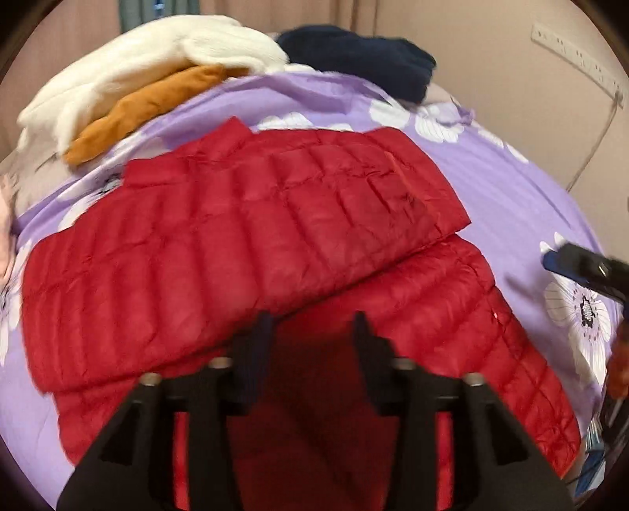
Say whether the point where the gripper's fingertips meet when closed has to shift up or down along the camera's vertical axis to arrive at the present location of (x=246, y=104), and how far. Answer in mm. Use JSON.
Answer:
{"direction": "up", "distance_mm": 259}

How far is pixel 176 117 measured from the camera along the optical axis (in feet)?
0.842

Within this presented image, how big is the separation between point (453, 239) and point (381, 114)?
29.6 cm

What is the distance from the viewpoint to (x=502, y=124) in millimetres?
593

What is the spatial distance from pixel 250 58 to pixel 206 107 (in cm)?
15.8

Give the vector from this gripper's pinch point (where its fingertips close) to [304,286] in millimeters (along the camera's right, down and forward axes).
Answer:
(-6, -17, 16)

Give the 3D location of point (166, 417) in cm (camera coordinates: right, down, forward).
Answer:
(-4.6, 4.9, 5.2)

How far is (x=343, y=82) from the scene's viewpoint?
33.3cm

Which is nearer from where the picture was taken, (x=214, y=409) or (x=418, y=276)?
(x=214, y=409)

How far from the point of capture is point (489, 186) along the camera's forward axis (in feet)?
0.966

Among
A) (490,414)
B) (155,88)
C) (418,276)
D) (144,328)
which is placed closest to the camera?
(490,414)

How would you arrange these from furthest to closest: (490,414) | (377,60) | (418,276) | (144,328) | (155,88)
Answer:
(377,60), (155,88), (418,276), (144,328), (490,414)

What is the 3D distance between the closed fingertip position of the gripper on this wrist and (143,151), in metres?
0.321

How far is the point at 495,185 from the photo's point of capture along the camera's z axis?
29.9 centimetres

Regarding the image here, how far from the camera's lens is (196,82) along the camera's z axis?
264 millimetres

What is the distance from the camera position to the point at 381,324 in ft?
0.450

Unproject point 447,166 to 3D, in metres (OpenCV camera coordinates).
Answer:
(0.203, -0.139, 0.313)

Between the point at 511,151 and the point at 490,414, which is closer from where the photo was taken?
the point at 490,414

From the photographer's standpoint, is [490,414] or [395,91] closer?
[490,414]

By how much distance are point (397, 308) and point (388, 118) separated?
365 millimetres

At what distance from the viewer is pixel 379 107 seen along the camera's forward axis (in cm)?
35.9

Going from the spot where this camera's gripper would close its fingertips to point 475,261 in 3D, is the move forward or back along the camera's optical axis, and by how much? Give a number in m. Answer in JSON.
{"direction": "forward", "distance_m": 0.042}

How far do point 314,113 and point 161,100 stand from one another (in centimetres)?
24.0

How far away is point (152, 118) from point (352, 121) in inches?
12.62

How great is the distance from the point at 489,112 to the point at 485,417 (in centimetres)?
102.5

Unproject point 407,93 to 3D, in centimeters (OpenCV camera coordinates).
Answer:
(16.3, -29.0, 33.4)

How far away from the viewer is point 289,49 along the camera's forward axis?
325 millimetres
